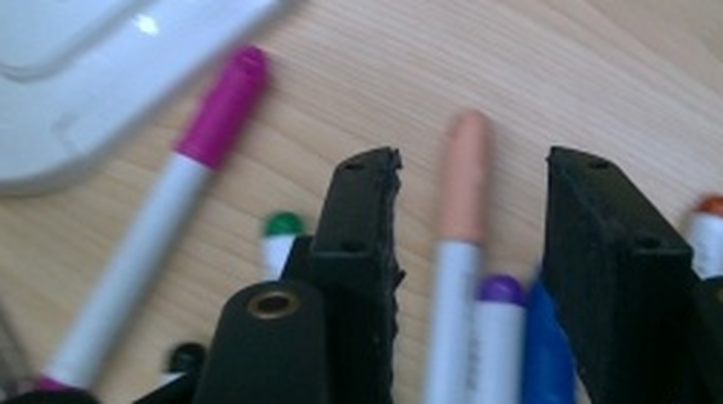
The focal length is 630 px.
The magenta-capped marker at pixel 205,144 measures 0.6 inches across.
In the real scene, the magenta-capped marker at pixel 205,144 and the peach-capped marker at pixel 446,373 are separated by 4.4 inches, point to point.
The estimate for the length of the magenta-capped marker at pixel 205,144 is 1.8 inches.
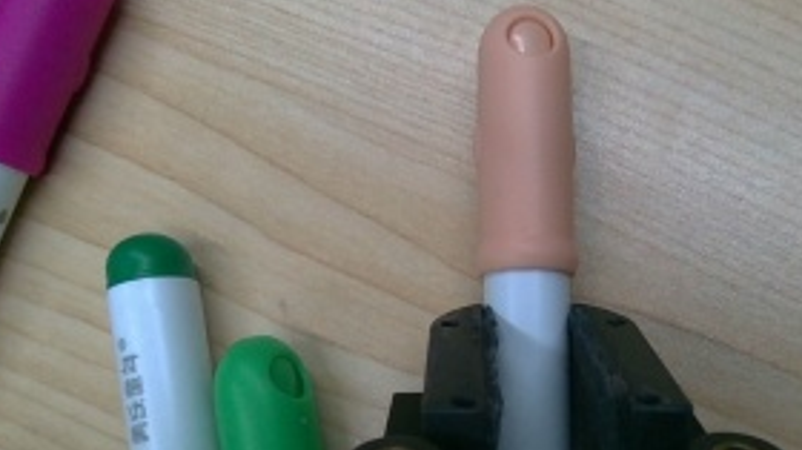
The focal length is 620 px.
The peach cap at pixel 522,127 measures 0.5 inches across.
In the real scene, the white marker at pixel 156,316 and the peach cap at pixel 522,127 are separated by 2.7 inches, point to point.
